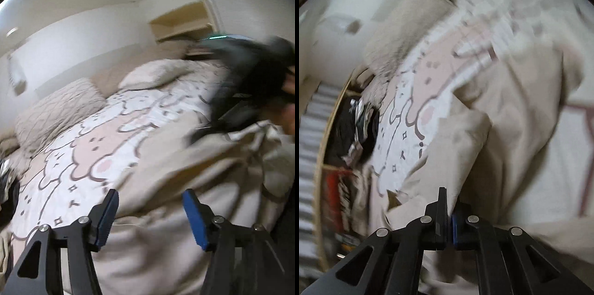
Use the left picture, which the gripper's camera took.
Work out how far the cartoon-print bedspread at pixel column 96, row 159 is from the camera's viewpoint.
38.4 cm.
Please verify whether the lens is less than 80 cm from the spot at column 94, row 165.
Yes.
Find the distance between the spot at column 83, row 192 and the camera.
29.0 cm.
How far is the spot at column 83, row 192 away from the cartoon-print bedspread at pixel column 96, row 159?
11.6 cm.
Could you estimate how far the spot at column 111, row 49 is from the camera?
112.6 cm.
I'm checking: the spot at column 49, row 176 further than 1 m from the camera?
No.
